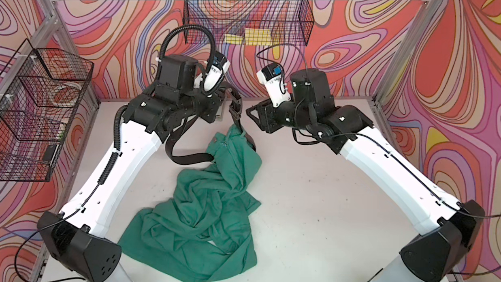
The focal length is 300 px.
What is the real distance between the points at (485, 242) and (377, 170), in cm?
54.9
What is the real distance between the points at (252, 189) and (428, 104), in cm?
64.2
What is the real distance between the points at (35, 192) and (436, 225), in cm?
98.1
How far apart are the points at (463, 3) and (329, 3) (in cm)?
36.2
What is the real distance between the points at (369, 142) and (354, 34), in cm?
70.0
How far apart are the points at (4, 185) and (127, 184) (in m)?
0.505
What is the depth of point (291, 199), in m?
0.942
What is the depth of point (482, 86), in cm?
76.6
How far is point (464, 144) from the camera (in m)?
0.822
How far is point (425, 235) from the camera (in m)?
0.452
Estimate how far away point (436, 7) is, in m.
0.935
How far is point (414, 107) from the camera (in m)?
1.046
